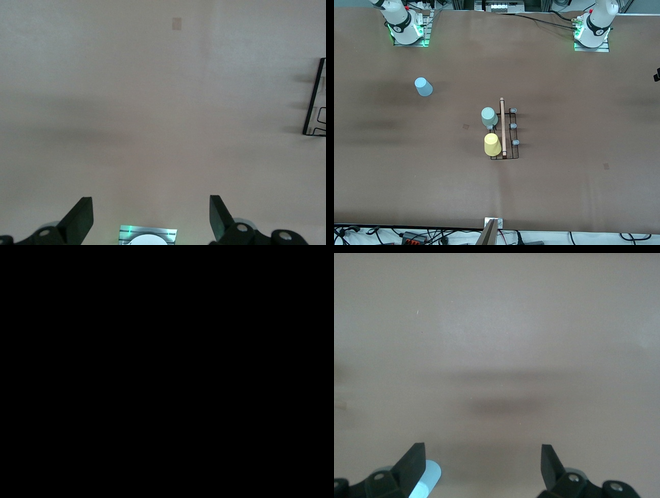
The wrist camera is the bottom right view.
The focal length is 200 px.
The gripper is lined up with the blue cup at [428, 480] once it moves 16 centimeters left and 24 centimeters down.
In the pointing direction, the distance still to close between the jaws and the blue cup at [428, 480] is 31 centimeters.
